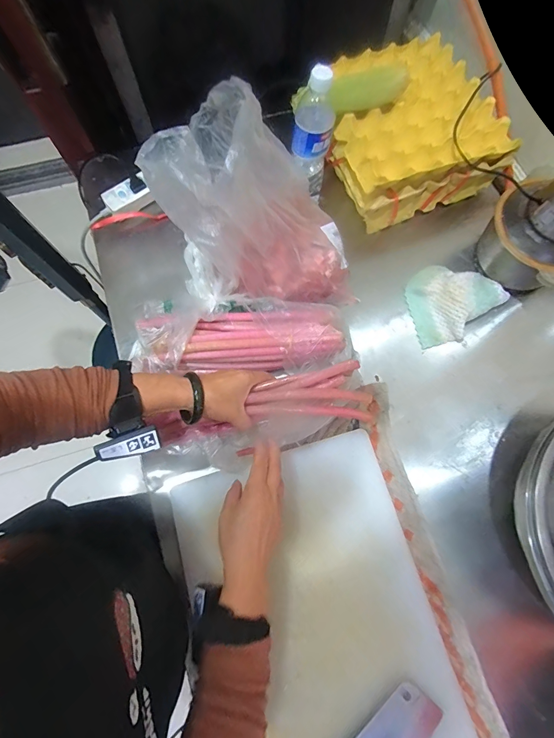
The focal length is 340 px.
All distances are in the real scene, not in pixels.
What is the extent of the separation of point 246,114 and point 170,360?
0.325 meters

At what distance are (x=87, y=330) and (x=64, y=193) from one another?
2.409ft

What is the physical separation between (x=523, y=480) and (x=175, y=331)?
1.716 ft

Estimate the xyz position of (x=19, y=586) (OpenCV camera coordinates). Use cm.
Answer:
(-33.8, 28.6, 45.0)

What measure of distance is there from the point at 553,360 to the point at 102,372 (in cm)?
74.0

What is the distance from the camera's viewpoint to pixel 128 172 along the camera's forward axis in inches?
25.76

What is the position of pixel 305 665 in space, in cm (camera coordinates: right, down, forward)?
(3.8, 39.6, 45.8)

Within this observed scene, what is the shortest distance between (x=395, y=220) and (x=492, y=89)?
0.856ft

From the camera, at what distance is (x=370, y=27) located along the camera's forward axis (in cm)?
125.1

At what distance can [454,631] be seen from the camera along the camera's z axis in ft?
1.604

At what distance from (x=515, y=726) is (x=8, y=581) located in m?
0.728

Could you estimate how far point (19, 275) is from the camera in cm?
160.2

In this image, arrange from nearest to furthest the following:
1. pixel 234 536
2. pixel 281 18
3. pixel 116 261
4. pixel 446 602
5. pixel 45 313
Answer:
pixel 234 536, pixel 446 602, pixel 116 261, pixel 281 18, pixel 45 313

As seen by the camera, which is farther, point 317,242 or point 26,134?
point 26,134

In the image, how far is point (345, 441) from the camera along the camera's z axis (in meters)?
0.538

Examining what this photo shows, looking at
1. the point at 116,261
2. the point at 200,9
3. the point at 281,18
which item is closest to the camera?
the point at 116,261

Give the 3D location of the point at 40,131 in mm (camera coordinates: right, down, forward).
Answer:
(-1276, -1284, 1844)

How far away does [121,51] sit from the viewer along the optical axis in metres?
0.722

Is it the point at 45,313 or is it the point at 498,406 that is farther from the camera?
the point at 45,313

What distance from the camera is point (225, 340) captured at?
530 millimetres

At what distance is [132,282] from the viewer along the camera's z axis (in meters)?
0.647

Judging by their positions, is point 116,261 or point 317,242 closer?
point 317,242

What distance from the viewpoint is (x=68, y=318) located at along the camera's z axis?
1832 mm
